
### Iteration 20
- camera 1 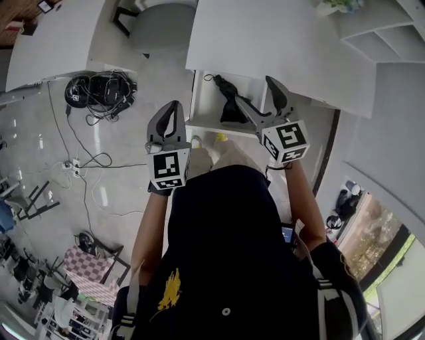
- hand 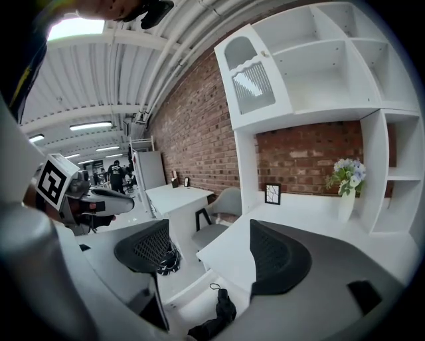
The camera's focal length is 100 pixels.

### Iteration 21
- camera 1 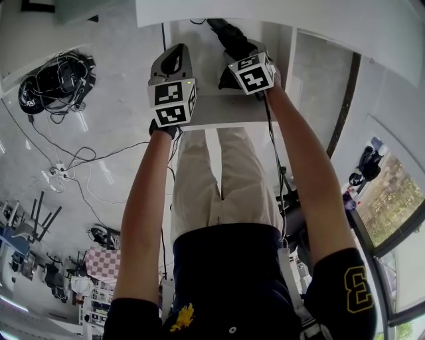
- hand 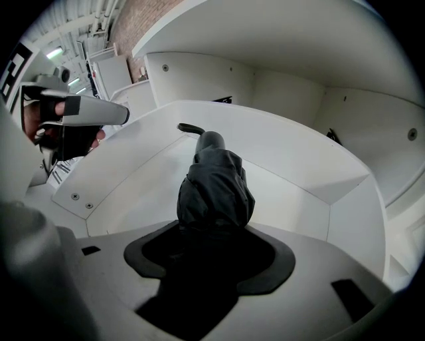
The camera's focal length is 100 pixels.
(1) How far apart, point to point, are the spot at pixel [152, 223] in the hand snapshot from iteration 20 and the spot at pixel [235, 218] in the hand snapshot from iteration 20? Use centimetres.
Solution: 111.9cm.
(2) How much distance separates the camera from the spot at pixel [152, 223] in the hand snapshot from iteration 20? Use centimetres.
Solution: 7.6cm.
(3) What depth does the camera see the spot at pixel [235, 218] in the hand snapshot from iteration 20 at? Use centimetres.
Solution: 104.1cm.
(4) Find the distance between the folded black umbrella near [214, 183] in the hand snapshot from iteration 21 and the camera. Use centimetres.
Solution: 9.0cm.
